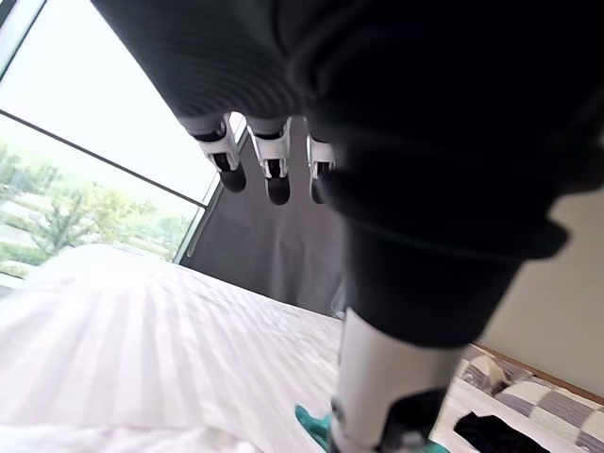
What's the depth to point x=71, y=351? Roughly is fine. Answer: About 30 cm.
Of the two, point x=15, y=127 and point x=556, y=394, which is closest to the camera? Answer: Point x=556, y=394.
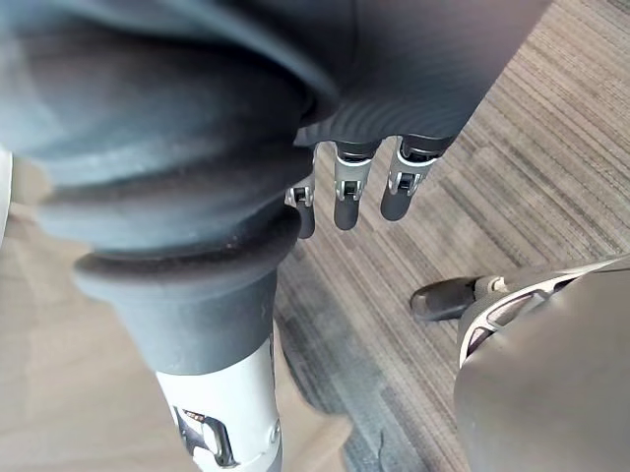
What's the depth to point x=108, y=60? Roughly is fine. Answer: About 4 cm.
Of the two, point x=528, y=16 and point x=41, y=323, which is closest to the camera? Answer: Point x=528, y=16.
